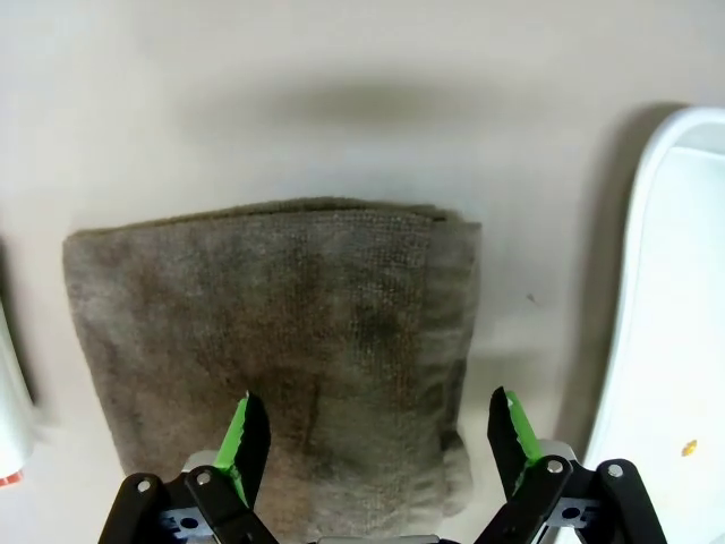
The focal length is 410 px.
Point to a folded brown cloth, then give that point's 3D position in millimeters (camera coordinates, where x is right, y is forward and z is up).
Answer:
(283, 317), at (-25, 143, -12)

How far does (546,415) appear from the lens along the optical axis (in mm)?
151

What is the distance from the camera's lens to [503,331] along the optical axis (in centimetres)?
14.4

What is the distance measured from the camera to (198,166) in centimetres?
14.1

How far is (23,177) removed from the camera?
0.154 m

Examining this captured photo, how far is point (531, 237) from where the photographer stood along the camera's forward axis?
0.132 metres

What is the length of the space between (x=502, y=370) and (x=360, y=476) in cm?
7.2

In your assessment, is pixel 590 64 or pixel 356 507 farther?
pixel 356 507

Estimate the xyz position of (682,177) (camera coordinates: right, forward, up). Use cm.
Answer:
(12.1, 11.5, 4.0)

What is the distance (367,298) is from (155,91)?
113 millimetres

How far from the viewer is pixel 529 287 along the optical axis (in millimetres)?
137

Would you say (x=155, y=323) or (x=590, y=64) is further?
(x=155, y=323)

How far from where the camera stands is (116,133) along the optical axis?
141 millimetres

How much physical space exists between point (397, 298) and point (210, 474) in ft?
0.258

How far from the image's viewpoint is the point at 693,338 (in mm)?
131

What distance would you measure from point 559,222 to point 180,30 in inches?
6.11

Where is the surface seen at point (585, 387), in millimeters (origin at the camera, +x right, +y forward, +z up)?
(92, 145, -41)
